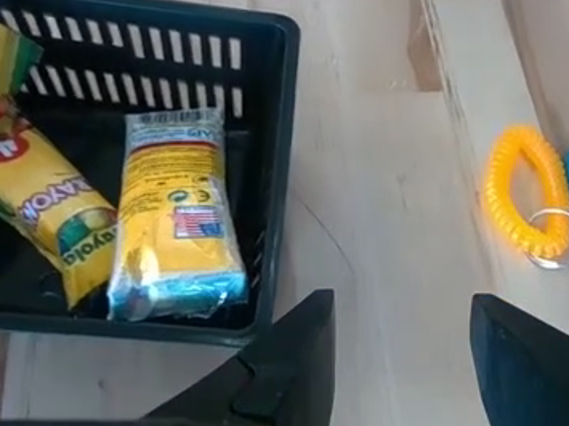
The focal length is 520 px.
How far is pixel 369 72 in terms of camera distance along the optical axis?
24.2 cm

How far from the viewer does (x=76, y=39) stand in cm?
19.4

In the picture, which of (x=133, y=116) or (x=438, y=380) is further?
(x=133, y=116)

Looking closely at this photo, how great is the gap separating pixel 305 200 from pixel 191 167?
5.7 cm

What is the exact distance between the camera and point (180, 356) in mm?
187

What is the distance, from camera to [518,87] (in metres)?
0.241

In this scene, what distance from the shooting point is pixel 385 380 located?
183mm

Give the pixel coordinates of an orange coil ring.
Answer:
[529,196]

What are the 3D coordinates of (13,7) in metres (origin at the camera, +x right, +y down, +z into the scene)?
(-0.088, -0.068, 0.186)

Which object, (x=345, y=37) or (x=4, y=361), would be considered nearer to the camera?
(x=4, y=361)

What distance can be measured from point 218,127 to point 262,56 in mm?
30

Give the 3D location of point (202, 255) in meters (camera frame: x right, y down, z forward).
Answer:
(-0.021, 0.011, 0.143)

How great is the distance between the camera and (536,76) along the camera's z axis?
0.244 meters

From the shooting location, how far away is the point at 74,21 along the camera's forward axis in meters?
0.188

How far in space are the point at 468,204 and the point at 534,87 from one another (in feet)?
0.254

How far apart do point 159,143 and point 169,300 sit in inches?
2.59

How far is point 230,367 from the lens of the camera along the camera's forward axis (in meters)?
0.074

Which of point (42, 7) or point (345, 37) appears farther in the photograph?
point (345, 37)
